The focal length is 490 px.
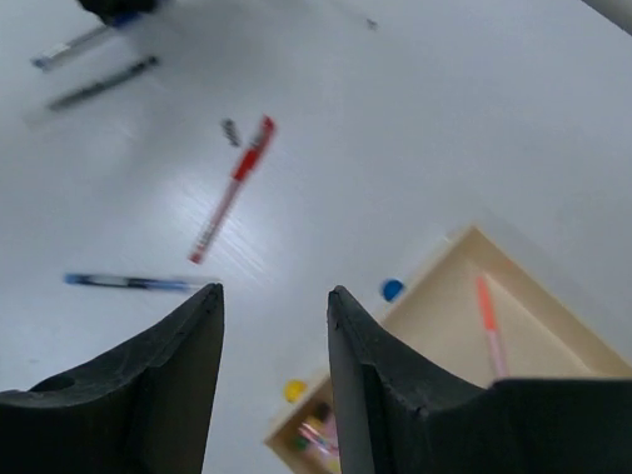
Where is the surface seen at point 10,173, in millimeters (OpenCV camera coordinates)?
(-294, -61, 455)

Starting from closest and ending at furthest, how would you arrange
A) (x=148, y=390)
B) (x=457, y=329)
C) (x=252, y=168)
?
(x=148, y=390) < (x=457, y=329) < (x=252, y=168)

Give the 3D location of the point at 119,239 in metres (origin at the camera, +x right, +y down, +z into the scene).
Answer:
(-0.181, 0.002, 0.444)

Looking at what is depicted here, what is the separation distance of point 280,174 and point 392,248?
0.12 meters

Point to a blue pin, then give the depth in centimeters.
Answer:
(392, 290), 39.0 centimeters

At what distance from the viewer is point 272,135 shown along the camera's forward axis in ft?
1.49

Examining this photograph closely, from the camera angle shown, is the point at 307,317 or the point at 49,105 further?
the point at 49,105

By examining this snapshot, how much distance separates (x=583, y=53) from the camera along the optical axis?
457 mm

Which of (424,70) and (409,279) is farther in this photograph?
(424,70)

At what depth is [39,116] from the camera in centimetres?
46.2

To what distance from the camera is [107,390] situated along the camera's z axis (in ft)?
0.23

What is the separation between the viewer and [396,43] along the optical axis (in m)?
0.46

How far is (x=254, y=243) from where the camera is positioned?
440mm

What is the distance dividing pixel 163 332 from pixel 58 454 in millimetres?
55

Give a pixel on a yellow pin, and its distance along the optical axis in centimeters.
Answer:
(294, 390), 38.3 centimeters

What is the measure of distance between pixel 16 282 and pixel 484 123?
45.4 cm

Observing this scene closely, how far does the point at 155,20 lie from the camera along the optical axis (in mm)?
473

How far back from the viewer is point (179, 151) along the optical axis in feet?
1.49

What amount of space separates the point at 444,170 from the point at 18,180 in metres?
0.40
